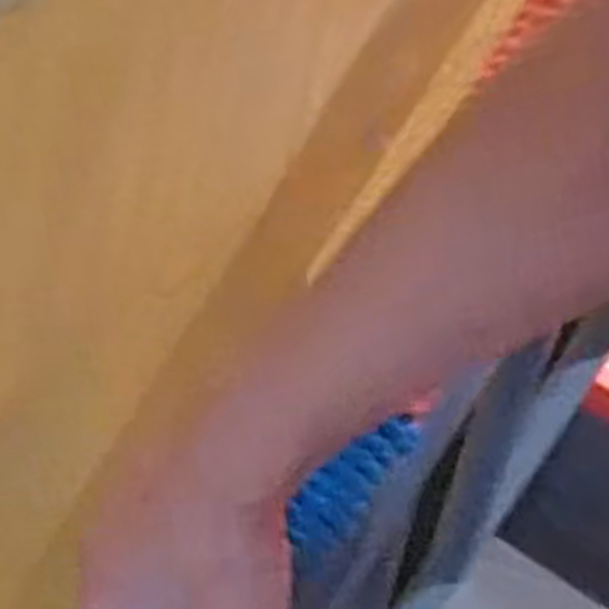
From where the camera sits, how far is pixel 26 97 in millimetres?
565

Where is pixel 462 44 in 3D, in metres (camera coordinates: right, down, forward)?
(0.123, -0.203, 0.906)

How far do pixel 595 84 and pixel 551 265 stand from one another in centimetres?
5.6

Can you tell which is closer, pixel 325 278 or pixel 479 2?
pixel 325 278

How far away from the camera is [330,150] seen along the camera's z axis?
832 millimetres

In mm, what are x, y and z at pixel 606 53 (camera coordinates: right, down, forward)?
(73, -60, 280)

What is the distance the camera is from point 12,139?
1.886ft

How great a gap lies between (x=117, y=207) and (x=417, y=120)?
0.32 m

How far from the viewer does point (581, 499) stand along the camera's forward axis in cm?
109.5

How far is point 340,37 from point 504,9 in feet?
0.71

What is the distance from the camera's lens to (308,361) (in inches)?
13.57

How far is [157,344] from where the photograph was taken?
2.389 feet

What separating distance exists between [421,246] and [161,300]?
0.42m

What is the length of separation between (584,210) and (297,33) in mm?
445

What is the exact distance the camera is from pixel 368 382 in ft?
1.15

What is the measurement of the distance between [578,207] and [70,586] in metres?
0.60

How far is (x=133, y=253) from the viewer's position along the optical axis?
26.94 inches

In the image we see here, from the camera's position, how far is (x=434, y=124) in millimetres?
902

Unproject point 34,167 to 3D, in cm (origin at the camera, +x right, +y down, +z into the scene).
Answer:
(-14.8, -7.5, 60.0)
